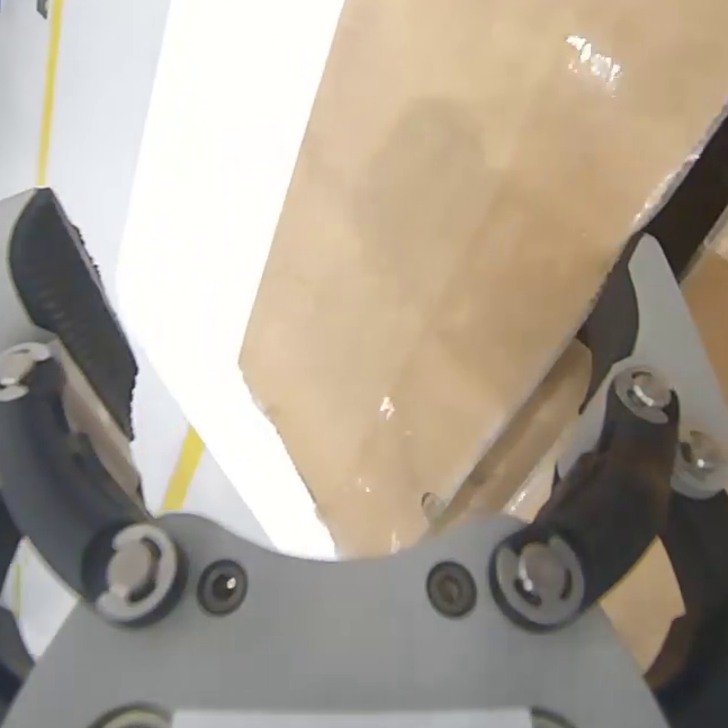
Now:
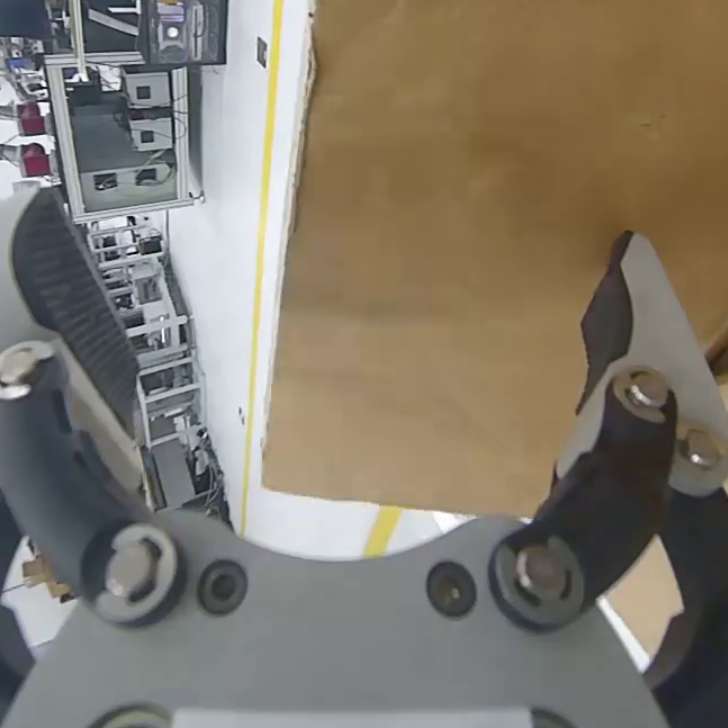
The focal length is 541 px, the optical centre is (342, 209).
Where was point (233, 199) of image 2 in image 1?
[4, 171]
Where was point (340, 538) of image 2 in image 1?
hidden
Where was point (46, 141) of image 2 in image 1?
out of view
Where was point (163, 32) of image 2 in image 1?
out of view
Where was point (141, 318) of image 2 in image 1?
out of view
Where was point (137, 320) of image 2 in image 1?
out of view
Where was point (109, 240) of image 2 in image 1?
out of view
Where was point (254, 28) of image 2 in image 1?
out of view
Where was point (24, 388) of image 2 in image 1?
on the gripper
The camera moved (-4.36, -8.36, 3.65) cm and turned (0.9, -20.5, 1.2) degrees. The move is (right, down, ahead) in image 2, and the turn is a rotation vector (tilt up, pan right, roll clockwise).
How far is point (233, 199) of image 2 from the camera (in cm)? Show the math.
Same point in image 1: (4, 171)
Lens distortion: too large to triangulate
Depth ≈ 320.8 cm
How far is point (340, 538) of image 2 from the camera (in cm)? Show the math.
Same point in image 1: hidden, so can't triangulate
Depth ≈ 261.4 cm
